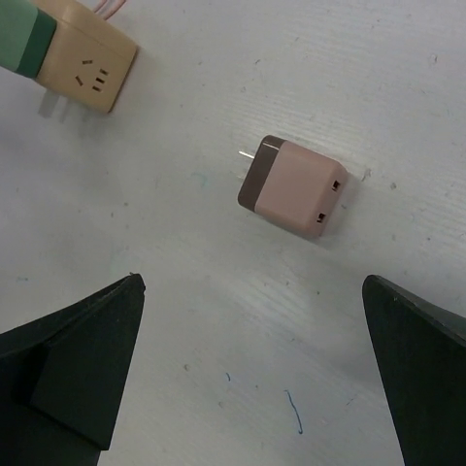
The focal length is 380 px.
Is the socket located at (89, 63) or the pink-and-brown plug located at (293, 187) nearer my end effector?
It would be the pink-and-brown plug.
